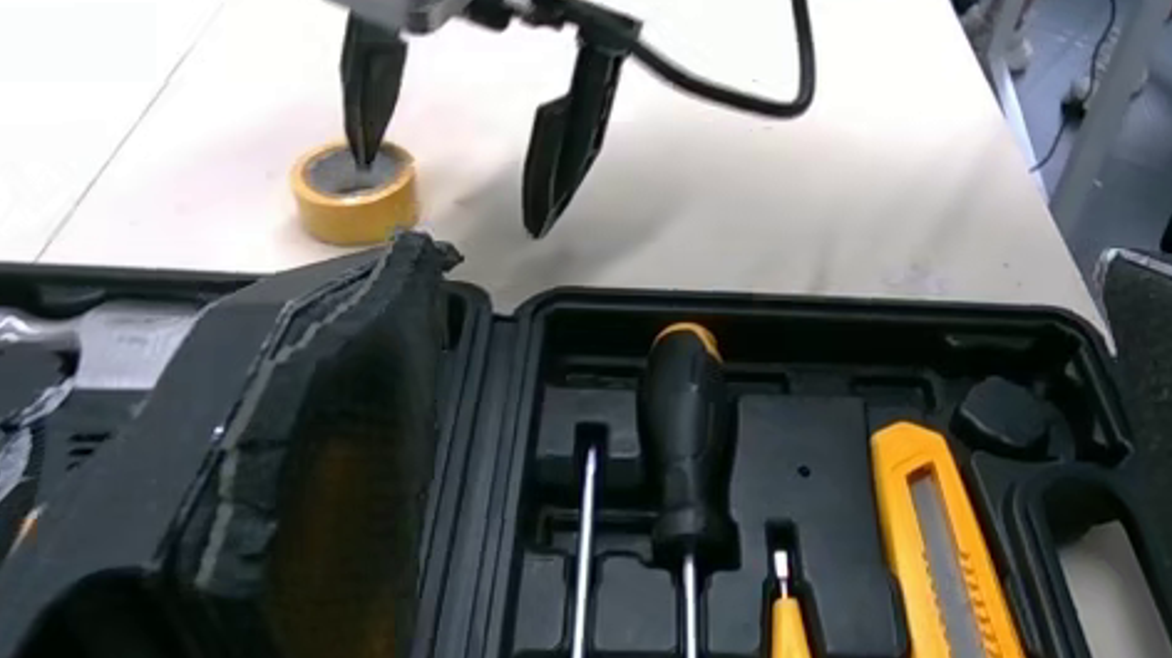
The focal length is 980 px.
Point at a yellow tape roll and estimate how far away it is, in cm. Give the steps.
Pixel: (341, 212)
Edge pixels: (294, 197), (416, 192)
Apparent size = √((416 - 294)² + (197 - 192)²) = 122 px
Real size ≈ 4.5 cm
Distance = focal length × real size / apparent size = 980 × 4.5 / 122 = 36.1 cm
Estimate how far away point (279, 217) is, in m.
0.401
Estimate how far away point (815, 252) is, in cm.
41.2
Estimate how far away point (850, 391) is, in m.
0.333
